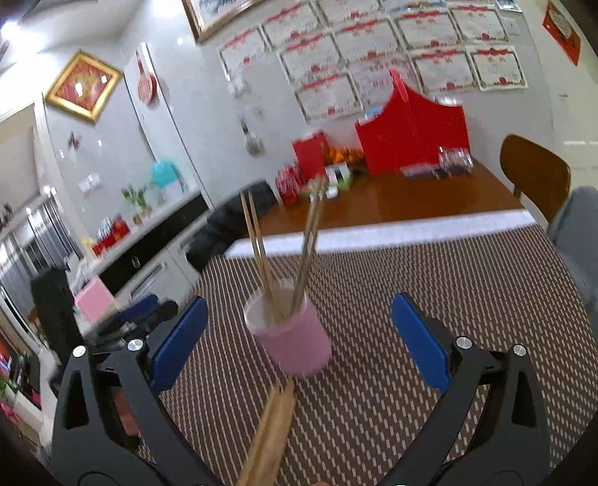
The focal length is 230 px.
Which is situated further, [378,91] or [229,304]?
[378,91]

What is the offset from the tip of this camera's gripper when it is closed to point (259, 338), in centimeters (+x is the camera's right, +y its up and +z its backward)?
(-4.7, -8.4, -10.6)

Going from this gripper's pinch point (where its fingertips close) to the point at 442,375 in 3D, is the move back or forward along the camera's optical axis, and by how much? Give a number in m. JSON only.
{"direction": "back", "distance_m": 0.073}

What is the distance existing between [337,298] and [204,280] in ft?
1.272

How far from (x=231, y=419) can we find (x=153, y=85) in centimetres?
169.3

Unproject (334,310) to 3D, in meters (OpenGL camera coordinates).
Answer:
(0.056, -0.130, -0.361)

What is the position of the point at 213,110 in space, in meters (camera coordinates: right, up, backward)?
(-0.493, 0.678, -1.115)

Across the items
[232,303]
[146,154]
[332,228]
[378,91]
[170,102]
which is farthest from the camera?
[146,154]

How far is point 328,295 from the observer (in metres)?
0.394

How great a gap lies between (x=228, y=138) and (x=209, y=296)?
0.974 metres

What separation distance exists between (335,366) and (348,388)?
40 millimetres

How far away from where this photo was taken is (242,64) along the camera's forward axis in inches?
35.96

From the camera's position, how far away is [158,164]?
131.0 centimetres

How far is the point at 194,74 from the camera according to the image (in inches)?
39.73

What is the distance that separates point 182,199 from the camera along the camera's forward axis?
4.340ft

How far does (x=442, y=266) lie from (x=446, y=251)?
0.042 m

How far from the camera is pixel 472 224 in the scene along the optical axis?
1.243 ft

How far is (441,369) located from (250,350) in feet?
1.135

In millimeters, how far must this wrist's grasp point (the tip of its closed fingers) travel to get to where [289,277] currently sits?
360

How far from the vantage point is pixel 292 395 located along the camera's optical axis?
0.246 metres

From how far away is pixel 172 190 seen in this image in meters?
1.384

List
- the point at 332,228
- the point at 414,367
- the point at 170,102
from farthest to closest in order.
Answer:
the point at 170,102
the point at 332,228
the point at 414,367

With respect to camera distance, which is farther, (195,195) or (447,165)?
(195,195)

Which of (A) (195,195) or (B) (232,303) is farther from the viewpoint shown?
(A) (195,195)

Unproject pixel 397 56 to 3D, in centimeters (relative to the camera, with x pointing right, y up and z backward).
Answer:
(39.4, 71.1, -67.9)

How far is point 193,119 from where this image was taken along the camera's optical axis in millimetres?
1186

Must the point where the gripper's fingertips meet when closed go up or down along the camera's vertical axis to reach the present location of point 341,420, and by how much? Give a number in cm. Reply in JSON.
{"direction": "down", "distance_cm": 18.3}
